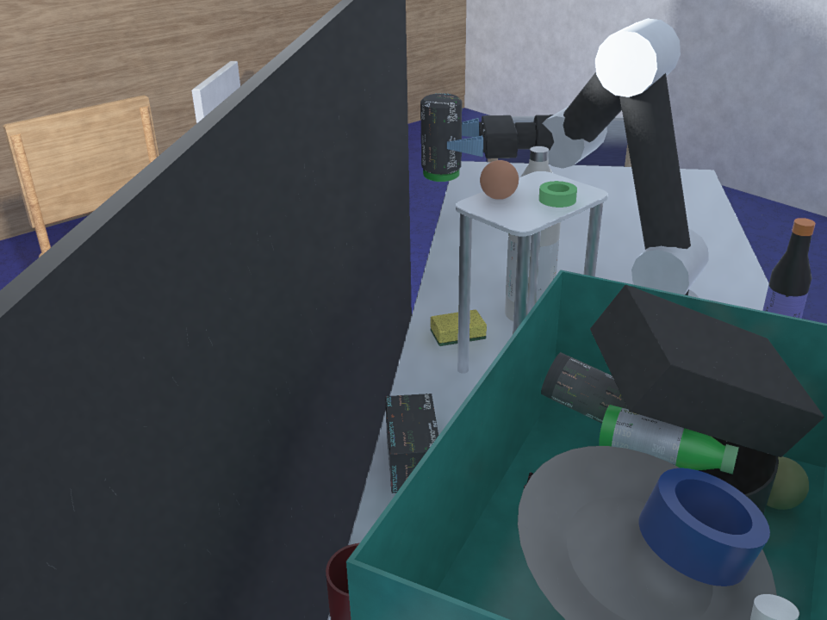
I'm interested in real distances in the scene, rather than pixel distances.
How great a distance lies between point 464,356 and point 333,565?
1.639ft

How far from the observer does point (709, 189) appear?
1991mm

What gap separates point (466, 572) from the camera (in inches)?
38.37

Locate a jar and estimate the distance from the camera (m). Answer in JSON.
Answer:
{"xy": [438, 134], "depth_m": 1.538}

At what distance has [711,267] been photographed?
1.640 m

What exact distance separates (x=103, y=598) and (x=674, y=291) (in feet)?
3.407

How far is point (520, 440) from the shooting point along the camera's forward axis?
1.158 m

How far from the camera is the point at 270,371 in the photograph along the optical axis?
1.077 metres

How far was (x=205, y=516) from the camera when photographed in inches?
34.38

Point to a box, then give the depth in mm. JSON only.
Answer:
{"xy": [702, 374], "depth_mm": 844}

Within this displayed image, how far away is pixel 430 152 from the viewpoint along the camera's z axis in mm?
1563

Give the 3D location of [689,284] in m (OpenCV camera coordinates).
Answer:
(0.462, -0.043, 1.370)

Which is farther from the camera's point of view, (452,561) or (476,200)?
(476,200)

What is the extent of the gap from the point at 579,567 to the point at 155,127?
3.575 m

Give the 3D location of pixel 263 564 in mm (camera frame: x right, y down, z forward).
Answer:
(-201, 340, 1093)

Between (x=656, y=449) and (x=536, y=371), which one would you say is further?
(x=536, y=371)

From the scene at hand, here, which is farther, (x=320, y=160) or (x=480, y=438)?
(x=320, y=160)

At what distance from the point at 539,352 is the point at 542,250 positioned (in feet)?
0.953

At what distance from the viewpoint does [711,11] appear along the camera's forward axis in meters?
3.761
